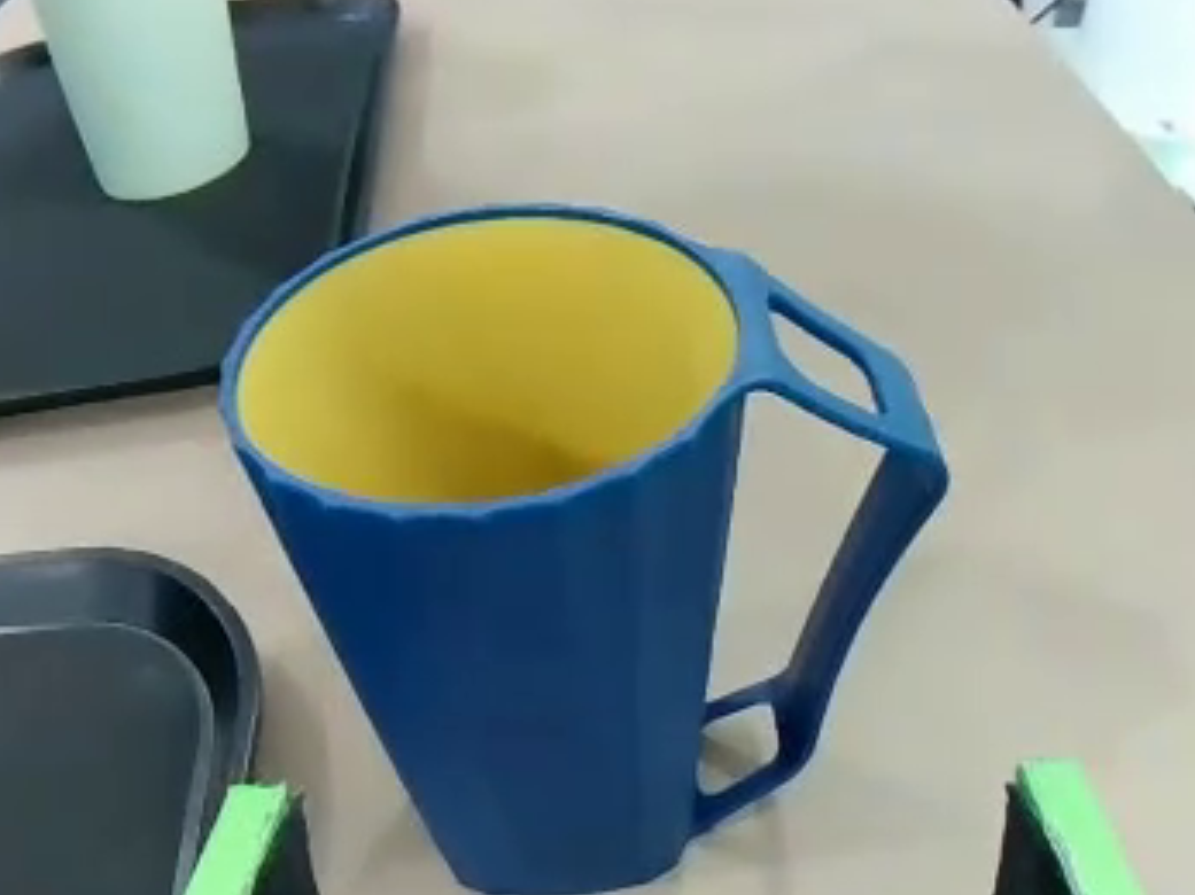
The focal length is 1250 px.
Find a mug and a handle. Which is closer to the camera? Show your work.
Mug: pixel (487, 407), depth ≈ 22.7 cm
Handle: pixel (907, 490), depth ≈ 18.9 cm
Comparison: 18.9 < 22.7
Closer: handle
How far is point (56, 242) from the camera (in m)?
0.438
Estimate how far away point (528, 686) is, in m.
0.178
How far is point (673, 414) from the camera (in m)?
0.212
